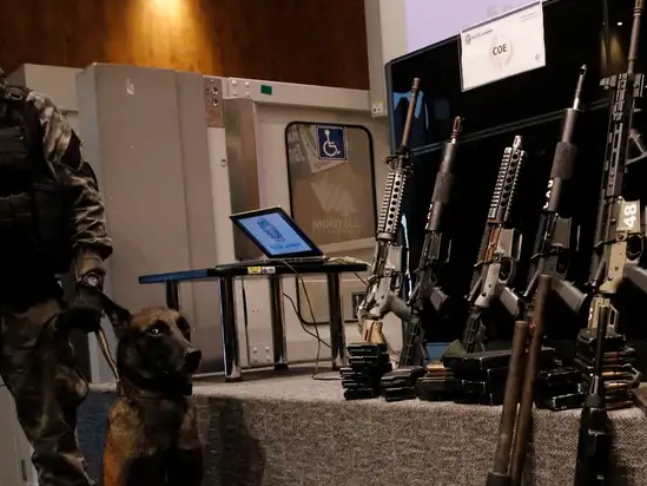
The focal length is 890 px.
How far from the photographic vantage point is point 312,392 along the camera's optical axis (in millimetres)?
2709

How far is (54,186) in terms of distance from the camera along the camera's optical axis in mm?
2836

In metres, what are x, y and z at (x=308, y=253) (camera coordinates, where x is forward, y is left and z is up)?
(3.34, 0.05, -0.04)

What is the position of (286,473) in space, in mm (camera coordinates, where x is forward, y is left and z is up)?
(2591, 101, -663)

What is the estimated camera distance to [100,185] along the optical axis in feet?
12.6

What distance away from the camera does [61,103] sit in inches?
165

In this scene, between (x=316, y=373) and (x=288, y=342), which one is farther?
(x=288, y=342)

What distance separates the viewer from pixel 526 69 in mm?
3005

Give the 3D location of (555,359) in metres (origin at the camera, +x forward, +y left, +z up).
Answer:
(2.03, -0.54, -0.27)

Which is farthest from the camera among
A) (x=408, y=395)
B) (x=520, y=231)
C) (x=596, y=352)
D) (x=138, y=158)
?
(x=138, y=158)

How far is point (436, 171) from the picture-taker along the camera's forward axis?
12.0 ft

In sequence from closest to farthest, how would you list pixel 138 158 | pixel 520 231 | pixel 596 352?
pixel 596 352 → pixel 520 231 → pixel 138 158

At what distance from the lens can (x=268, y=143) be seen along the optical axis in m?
4.34

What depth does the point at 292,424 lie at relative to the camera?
2574mm

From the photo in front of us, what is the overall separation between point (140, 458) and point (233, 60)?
3.83 metres

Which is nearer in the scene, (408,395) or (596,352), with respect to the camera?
(596,352)

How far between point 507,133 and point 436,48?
55 centimetres

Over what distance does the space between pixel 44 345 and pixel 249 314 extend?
134cm

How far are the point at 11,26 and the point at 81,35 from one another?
37 centimetres

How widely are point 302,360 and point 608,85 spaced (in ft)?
6.92

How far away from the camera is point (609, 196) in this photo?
7.44ft

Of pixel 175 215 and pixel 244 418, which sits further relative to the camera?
pixel 175 215

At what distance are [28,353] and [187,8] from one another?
3345mm
